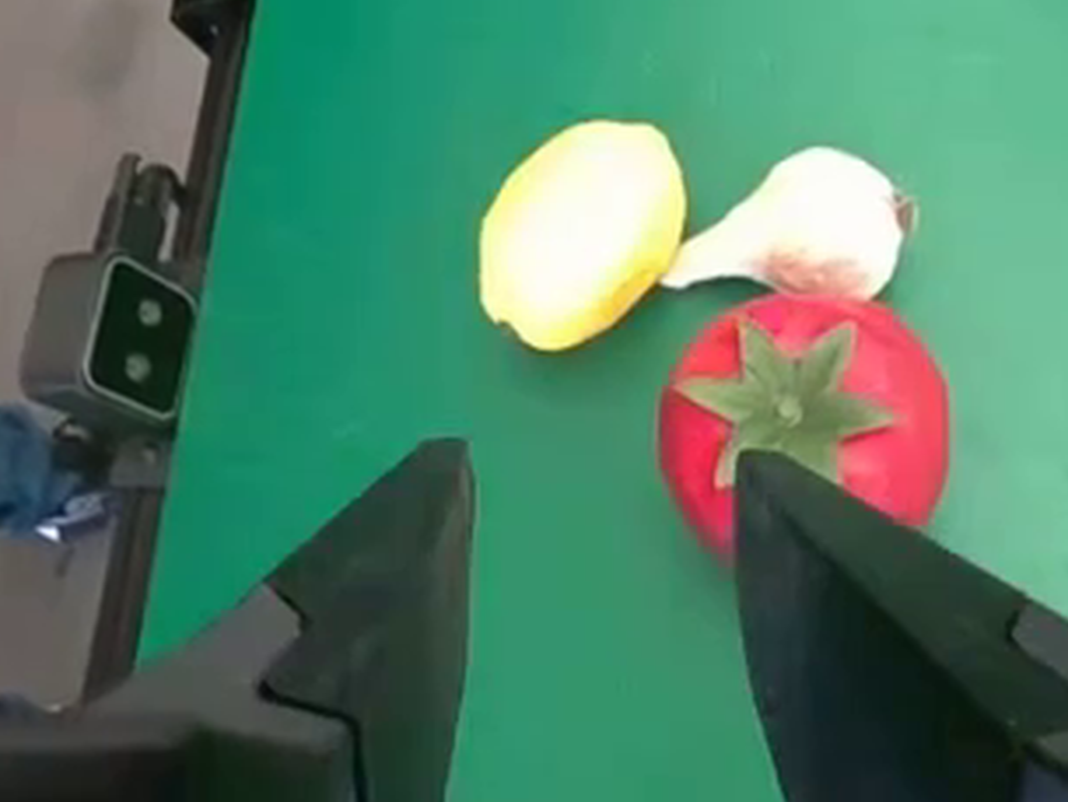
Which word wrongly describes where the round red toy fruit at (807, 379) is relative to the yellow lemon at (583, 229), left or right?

left

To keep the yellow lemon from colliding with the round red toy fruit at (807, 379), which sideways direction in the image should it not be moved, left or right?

right

